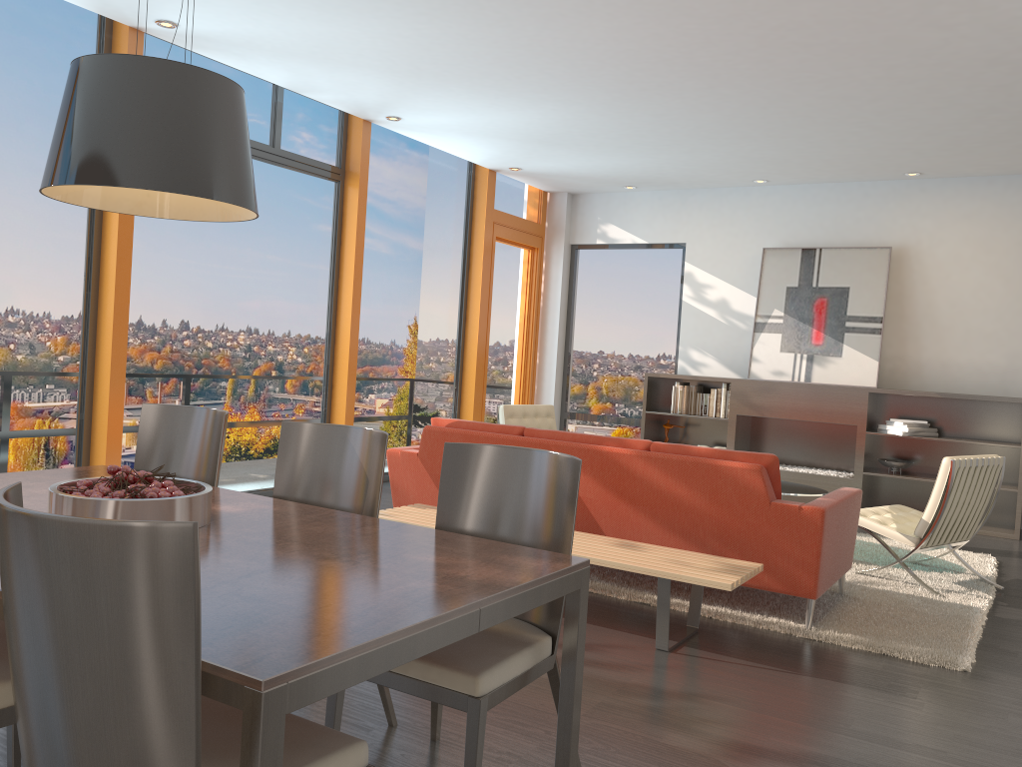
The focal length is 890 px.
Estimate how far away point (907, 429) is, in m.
7.88
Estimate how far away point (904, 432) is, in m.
7.88
